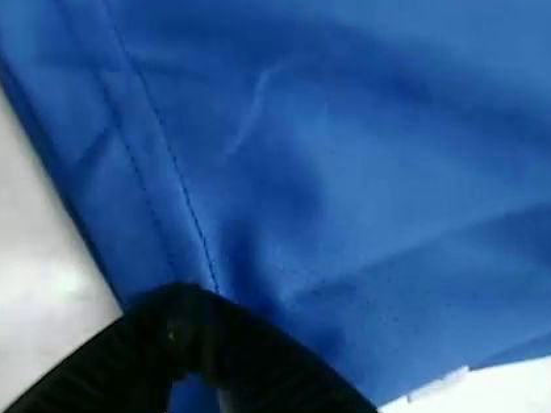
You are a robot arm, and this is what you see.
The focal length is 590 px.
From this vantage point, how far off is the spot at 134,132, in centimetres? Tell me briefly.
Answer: The distance between the lens and the spot at 134,132 is 11.9 centimetres.
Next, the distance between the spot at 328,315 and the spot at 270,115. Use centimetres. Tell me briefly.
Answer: The estimated distance from the spot at 270,115 to the spot at 328,315 is 4.6 centimetres.
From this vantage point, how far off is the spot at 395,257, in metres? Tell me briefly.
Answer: Along the camera's viewing axis, the spot at 395,257 is 0.132 metres out.
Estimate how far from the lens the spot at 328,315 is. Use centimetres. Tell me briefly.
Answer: The spot at 328,315 appears at a camera distance of 13.2 centimetres.
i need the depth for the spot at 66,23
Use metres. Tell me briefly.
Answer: The spot at 66,23 lies at roughly 0.111 metres from the camera.
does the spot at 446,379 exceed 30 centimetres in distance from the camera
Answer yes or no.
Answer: no
